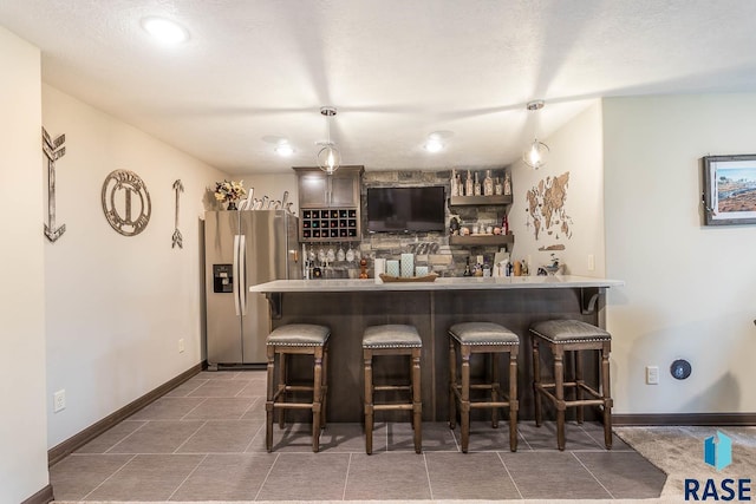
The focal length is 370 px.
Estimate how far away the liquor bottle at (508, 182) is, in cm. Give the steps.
Edge pixels: (507, 172), (507, 195)
True size ~ 28.9 cm
Size in pixels = 195 - 172 = 23 px
Depth = focal length * true size / size in pixels = 370 * 28.9 / 23 = 464.9 cm
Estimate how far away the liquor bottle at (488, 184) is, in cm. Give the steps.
Edge pixels: (488, 169), (488, 195)
True size ~ 33.8 cm
Size in pixels = 195 - 169 = 26 px
Depth = focal length * true size / size in pixels = 370 * 33.8 / 26 = 481.0 cm
